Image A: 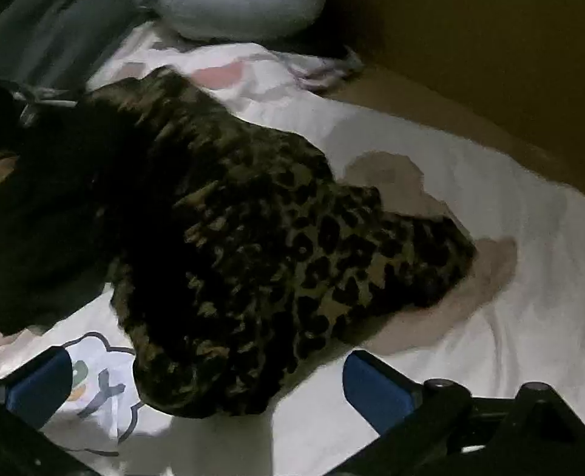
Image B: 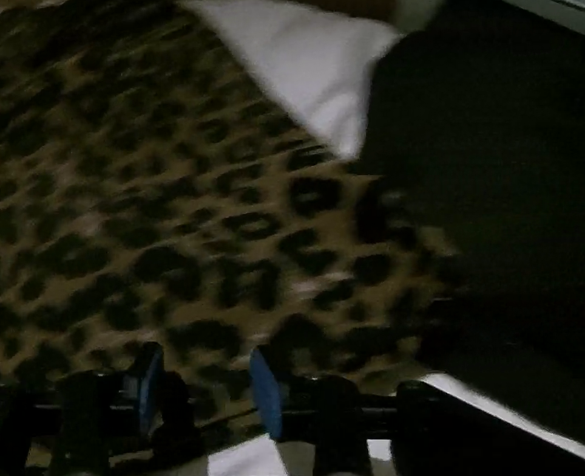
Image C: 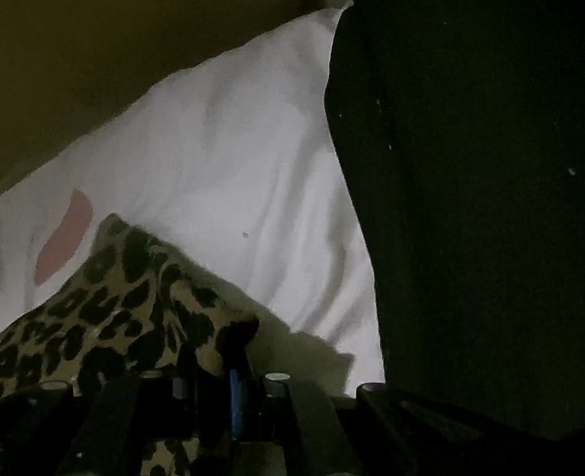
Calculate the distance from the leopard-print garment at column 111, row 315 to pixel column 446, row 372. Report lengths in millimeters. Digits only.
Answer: 136
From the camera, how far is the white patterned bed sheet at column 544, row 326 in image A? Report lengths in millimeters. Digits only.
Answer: 312
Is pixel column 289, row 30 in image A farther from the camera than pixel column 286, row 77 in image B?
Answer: yes
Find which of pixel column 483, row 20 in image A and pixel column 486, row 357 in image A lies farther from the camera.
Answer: pixel column 483, row 20 in image A
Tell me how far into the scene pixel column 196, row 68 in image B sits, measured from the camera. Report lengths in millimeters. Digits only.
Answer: 253
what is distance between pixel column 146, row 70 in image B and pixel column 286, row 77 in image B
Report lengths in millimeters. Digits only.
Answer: 92
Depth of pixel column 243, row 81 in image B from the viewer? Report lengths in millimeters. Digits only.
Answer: 252
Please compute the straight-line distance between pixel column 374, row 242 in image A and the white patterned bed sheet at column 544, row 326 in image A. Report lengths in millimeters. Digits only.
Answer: 152
